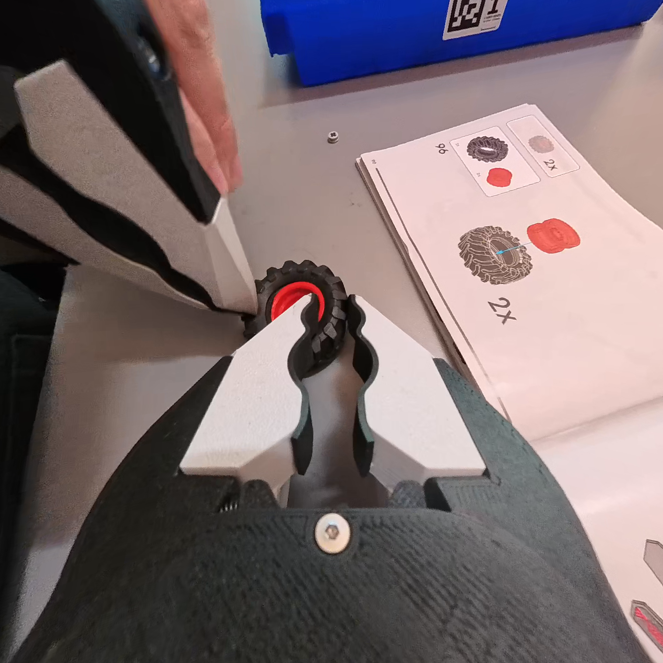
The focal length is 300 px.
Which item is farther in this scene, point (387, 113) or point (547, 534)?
point (387, 113)

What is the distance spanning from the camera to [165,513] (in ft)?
0.185

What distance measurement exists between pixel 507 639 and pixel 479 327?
12.6 centimetres

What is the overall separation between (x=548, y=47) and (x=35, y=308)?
1.347 ft

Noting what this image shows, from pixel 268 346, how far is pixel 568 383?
0.436 feet

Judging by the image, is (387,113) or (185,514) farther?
(387,113)

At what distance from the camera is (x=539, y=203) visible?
173mm

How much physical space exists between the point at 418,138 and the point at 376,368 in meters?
0.194

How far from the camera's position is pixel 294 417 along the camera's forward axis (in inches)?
2.94

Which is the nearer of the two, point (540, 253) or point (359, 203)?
point (540, 253)

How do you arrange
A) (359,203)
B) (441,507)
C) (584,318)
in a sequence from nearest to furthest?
(441,507) → (584,318) → (359,203)

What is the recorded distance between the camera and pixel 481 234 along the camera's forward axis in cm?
17.0

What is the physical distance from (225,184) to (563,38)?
29.9 centimetres

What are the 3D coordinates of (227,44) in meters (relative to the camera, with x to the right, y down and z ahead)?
(-0.098, -0.273, 0.278)

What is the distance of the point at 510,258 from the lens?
161mm

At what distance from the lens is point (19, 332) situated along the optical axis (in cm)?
17.5

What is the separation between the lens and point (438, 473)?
6.3 centimetres

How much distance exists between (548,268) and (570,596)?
154 millimetres

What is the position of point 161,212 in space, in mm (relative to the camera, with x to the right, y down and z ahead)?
(-48, -34, 85)

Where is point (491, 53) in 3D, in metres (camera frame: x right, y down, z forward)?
(0.126, -0.218, 0.228)

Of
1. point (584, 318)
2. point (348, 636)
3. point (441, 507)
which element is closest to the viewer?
point (348, 636)

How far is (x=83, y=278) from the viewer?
0.201 metres

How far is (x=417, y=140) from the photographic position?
0.203 meters
